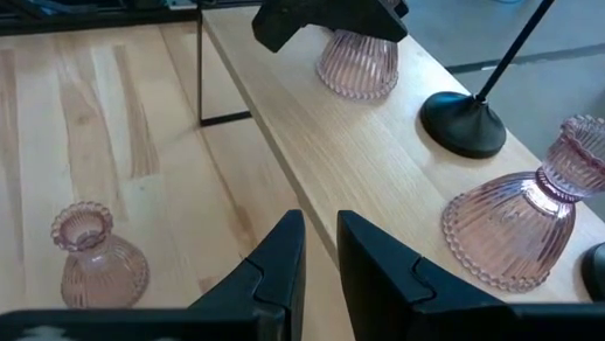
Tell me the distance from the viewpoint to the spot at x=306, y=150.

Its depth is about 26.2 centimetres.

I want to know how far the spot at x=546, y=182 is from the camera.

It's about 19.7 centimetres away.

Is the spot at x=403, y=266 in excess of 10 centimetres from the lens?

no

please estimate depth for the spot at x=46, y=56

47.4 centimetres.

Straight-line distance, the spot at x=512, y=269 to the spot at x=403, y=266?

Around 18.3 centimetres.

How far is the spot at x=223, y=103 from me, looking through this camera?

I'd estimate 48.3 centimetres.

